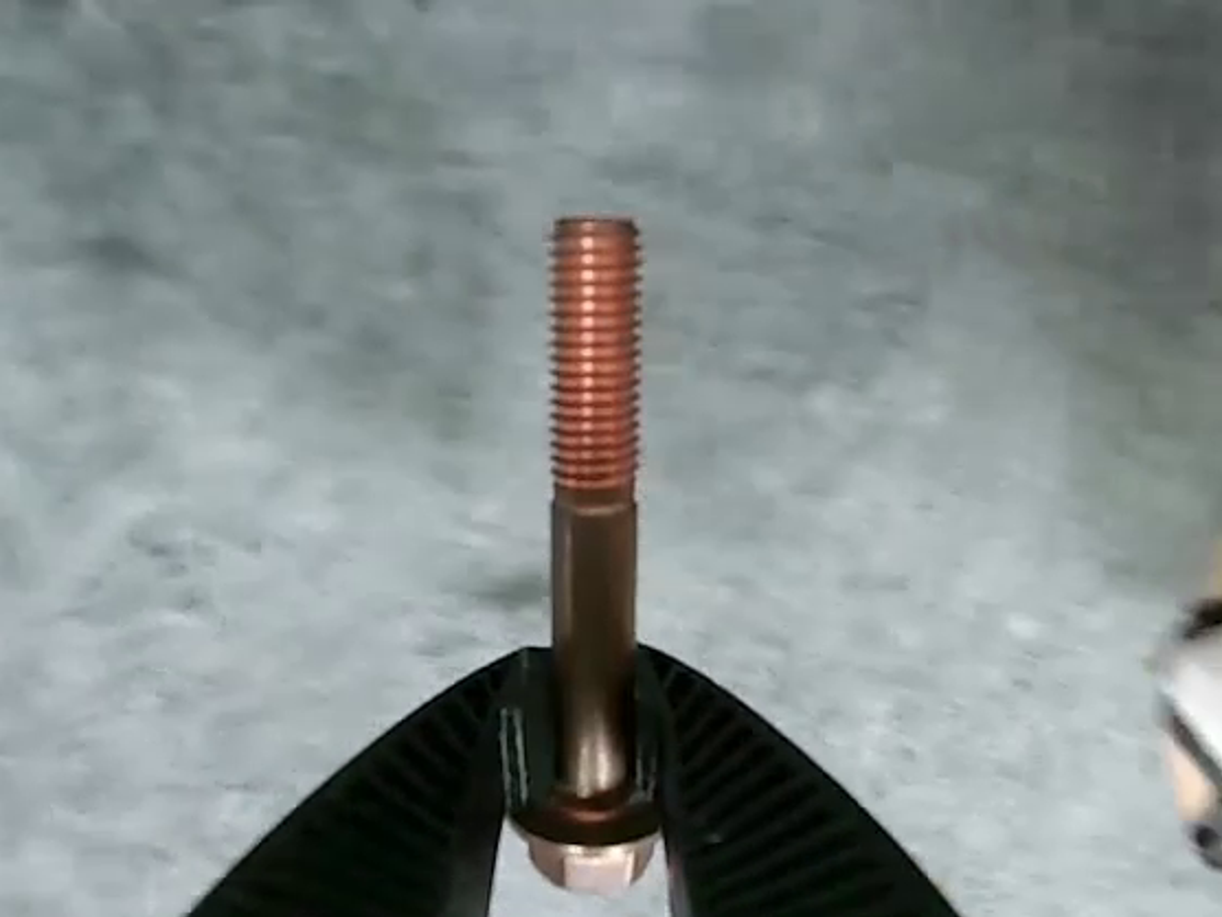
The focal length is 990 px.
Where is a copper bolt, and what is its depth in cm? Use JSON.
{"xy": [595, 246], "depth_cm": 10.6}
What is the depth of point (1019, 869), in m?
0.23
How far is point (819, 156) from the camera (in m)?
0.15
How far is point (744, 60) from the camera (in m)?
0.15
